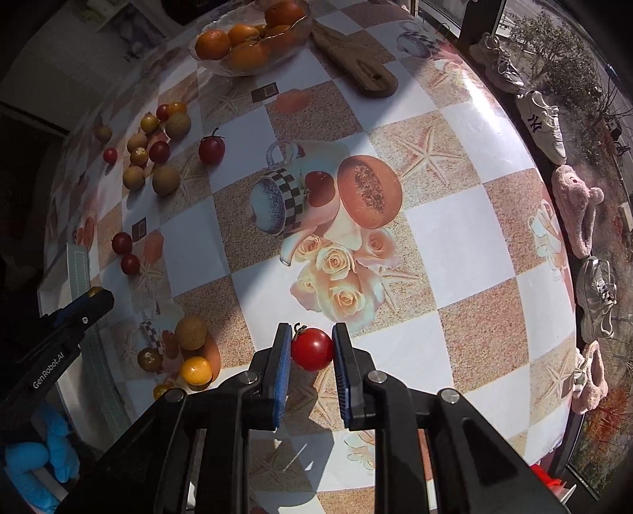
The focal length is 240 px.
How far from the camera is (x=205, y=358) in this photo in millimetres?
171

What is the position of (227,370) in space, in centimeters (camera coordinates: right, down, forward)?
(-6.3, 7.6, 16.6)

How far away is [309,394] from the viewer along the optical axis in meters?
0.152

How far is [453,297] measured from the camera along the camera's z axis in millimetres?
134

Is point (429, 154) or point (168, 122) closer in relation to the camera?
point (429, 154)

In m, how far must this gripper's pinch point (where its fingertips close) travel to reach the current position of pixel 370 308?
0.042

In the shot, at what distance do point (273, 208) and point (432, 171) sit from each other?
0.113 metres

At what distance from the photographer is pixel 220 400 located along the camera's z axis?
61 millimetres

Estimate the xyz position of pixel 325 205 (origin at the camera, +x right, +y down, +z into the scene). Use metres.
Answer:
(0.010, -0.042, 0.156)

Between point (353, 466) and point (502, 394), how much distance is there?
4.89 inches

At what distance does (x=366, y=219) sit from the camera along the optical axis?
15.0 centimetres

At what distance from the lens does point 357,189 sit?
0.152 m

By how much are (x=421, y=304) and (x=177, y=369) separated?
0.201 meters

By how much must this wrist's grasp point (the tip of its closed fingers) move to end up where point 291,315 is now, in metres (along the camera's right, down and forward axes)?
(-0.013, -0.007, 0.028)

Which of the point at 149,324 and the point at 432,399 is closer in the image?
the point at 432,399

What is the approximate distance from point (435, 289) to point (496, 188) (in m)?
0.086

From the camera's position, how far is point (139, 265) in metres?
0.190

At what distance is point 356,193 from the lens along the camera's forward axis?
0.498 ft

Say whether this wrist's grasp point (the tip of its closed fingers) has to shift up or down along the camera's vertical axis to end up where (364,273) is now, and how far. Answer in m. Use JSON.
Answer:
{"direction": "up", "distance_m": 0.034}

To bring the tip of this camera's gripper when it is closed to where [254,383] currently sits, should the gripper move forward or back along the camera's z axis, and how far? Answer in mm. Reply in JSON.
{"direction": "back", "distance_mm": 58}

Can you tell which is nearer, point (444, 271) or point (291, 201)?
point (444, 271)

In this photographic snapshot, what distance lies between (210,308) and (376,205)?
0.139 metres

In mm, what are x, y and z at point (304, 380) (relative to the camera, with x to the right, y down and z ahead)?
(-4, 75, 153)

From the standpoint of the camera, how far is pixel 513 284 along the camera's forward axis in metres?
0.120

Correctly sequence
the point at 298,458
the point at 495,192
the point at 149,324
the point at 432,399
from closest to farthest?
the point at 432,399
the point at 495,192
the point at 298,458
the point at 149,324

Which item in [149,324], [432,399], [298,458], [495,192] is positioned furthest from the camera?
[149,324]
